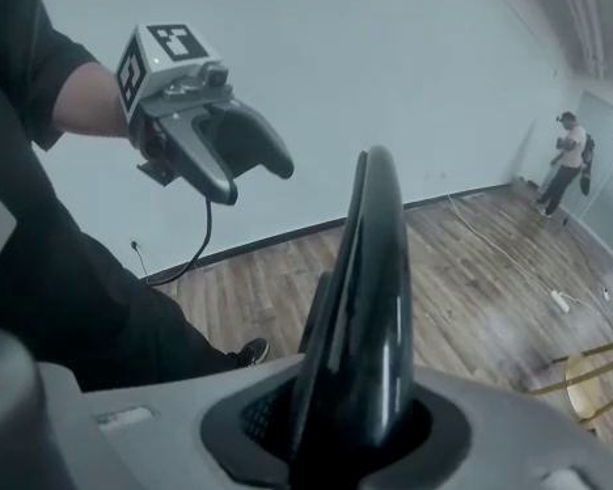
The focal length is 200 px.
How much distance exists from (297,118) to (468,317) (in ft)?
4.899

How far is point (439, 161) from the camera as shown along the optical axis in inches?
55.42

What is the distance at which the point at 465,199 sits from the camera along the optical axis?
1.805m

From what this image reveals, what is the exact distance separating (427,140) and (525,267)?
1.410 m

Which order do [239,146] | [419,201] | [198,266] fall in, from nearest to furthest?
[239,146]
[198,266]
[419,201]

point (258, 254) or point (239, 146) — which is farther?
point (258, 254)

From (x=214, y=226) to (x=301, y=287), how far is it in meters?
0.645

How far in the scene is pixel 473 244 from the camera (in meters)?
1.312

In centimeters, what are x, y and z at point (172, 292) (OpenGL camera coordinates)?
(-87.5, -29.3, -117.0)

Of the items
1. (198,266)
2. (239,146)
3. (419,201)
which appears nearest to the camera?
(239,146)

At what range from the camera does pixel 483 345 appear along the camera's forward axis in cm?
75.9

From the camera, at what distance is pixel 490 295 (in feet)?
3.170

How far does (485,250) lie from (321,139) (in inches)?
61.56

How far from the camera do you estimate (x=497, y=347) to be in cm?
72.6

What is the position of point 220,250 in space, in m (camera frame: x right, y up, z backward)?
(-0.570, -0.035, -1.291)

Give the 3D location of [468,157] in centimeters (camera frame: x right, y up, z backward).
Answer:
(156.3, 90.7, -147.7)

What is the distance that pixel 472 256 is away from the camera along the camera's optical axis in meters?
1.222

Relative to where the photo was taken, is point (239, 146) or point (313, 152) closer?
point (239, 146)

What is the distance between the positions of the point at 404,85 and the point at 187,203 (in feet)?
4.683

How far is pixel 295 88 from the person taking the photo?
0.840 metres

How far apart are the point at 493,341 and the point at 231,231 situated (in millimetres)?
1741

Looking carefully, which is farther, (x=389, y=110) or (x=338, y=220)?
(x=338, y=220)

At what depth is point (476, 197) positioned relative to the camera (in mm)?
1855
